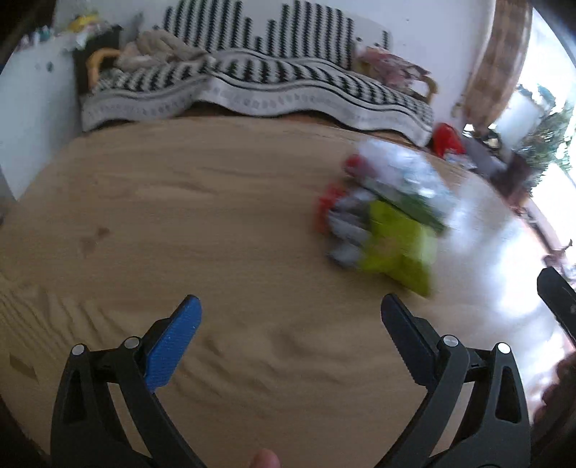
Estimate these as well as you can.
### Tell me the distance from the viewpoint to the spot at pixel (321, 225). Round it. Reply in plain English.
Roughly 0.22 meters from the viewpoint.

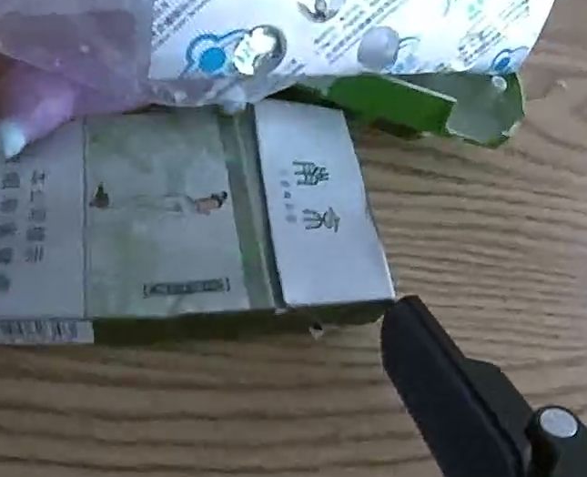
### Tell me the distance from the viewpoint to the spot at pixel (346, 360). Round it. Reply in plain English.
Roughly 0.13 meters from the viewpoint.

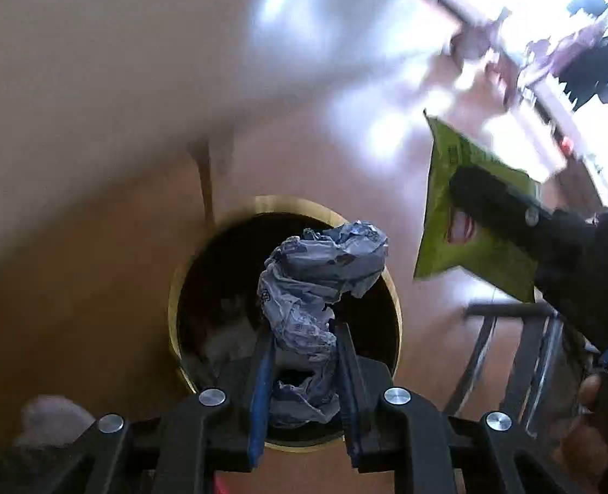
### Tell me the distance from the viewpoint to the spot at pixel (538, 130). Round it. Reply in plain English.
Roughly 2.12 meters from the viewpoint.

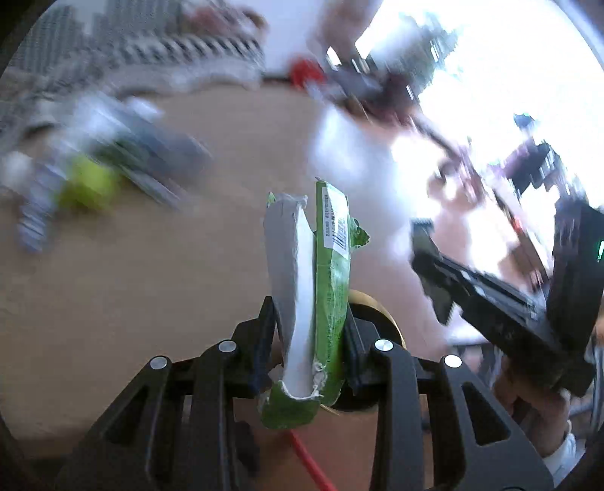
### Tell me the distance from the viewpoint to the spot at pixel (295, 323). Round it. Reply in plain English.
Roughly 0.08 meters from the viewpoint.

